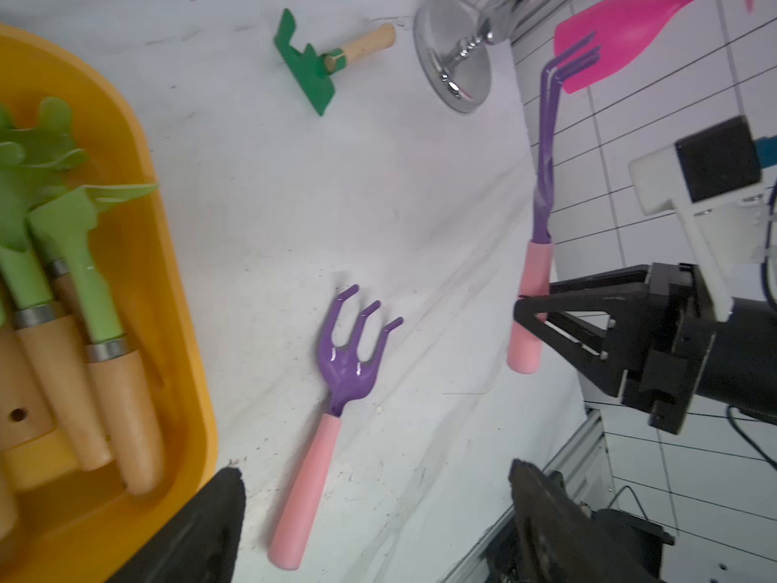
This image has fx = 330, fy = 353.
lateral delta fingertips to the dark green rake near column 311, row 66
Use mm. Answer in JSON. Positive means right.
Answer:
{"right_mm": -52}
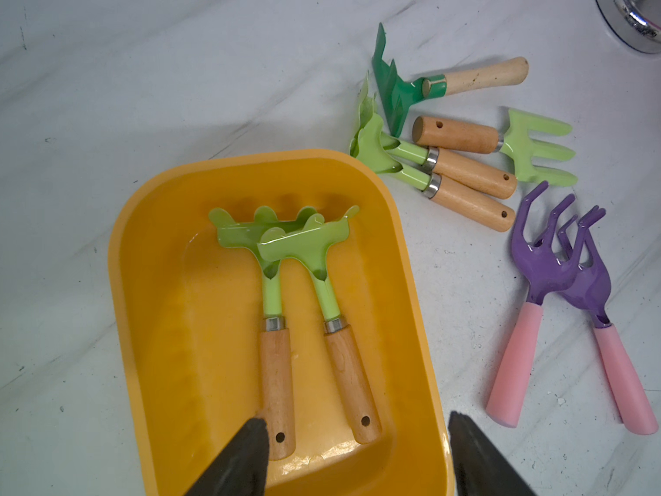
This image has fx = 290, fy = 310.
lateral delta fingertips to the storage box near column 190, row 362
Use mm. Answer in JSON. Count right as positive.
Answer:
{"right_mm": -112}
